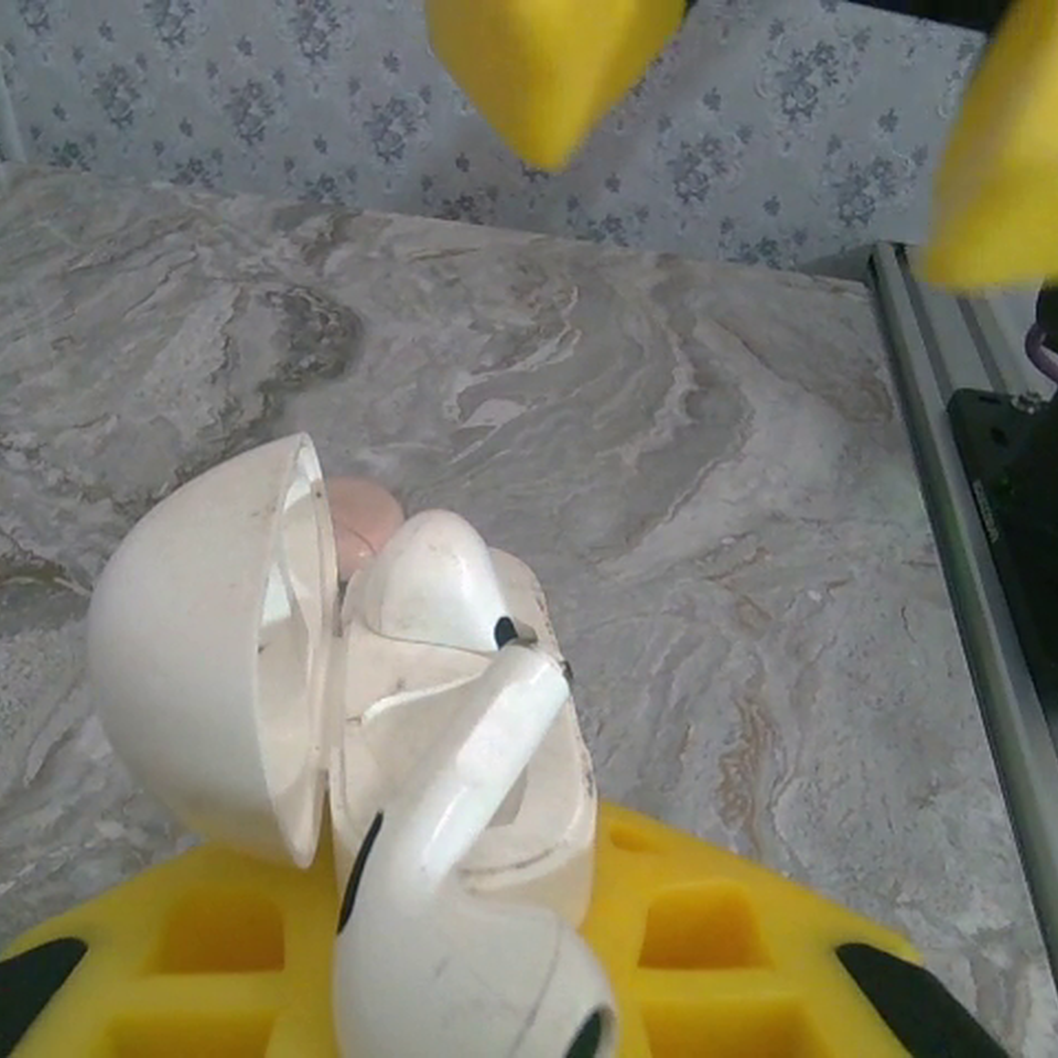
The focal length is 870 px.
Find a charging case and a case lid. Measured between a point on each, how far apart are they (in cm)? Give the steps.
Charging case: at (265, 704), depth ≈ 5.8 cm
Case lid: at (210, 618), depth ≈ 5.8 cm
Difference across the image ≈ 0.7 cm
Depth difference = 5.8 - 5.8 = 0.0 cm
Straight-line distance = √(difference across the image² + depth difference²) = √(0.7² + 0.0²) = 0.7 cm
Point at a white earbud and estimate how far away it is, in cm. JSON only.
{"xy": [446, 970], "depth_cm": 4.7}
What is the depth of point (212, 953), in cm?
6.9
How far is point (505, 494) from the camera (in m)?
0.380
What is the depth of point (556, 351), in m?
0.478
